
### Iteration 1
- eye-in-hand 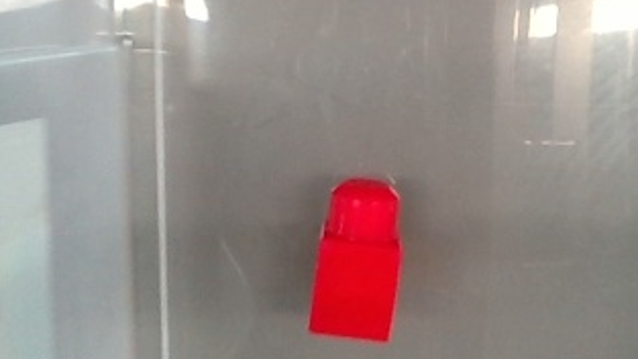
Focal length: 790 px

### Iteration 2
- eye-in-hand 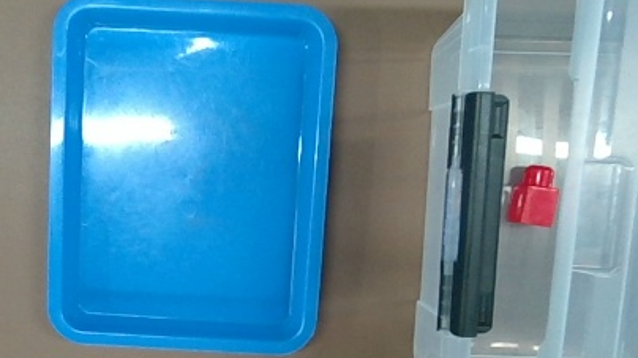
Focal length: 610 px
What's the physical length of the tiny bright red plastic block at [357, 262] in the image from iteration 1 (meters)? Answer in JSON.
{"value_m": 0.060}
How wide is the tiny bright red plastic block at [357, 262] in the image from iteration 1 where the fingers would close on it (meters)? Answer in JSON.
{"value_m": 0.031}
